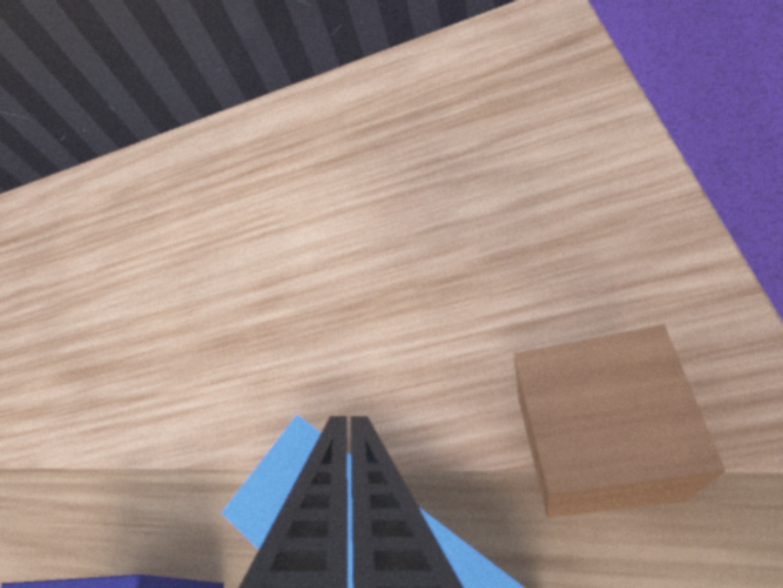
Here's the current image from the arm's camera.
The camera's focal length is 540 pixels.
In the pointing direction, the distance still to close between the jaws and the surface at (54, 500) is 9 cm.
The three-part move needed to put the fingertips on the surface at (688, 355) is 12 cm to the right, 0 cm up and 5 cm forward.
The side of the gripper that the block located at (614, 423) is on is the right.
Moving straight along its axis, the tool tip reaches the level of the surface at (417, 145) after 16 cm.
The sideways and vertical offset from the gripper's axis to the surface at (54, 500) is 13 cm to the left and 8 cm down.
